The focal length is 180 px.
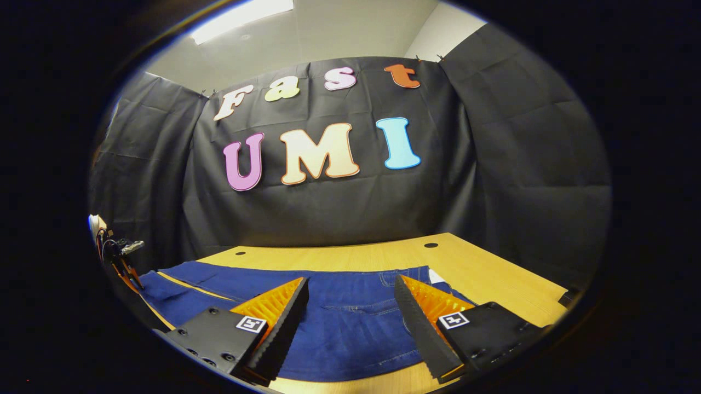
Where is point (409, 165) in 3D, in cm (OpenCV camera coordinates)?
(29.9, -20.7, 84.5)

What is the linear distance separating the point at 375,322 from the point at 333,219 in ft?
2.264

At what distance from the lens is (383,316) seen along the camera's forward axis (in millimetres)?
217

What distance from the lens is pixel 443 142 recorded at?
826mm

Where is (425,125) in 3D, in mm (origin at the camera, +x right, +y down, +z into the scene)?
(412, -478, 838)

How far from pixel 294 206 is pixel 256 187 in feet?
0.883

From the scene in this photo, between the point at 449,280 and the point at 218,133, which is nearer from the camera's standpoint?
the point at 449,280

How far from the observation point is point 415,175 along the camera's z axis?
0.843 meters

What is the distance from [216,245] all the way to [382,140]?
4.298ft

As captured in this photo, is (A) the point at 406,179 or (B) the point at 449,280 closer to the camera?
(B) the point at 449,280

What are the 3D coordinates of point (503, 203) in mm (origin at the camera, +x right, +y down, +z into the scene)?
(725, 9, 612)

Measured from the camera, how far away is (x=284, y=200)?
887 mm

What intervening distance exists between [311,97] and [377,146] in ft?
1.751

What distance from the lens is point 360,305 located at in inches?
10.36

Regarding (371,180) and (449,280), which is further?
(371,180)

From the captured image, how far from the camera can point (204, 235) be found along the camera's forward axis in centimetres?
94.0

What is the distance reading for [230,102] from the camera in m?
0.875

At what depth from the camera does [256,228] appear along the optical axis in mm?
902

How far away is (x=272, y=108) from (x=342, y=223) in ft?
2.945

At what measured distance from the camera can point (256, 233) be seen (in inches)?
35.57

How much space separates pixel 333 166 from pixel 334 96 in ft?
1.626
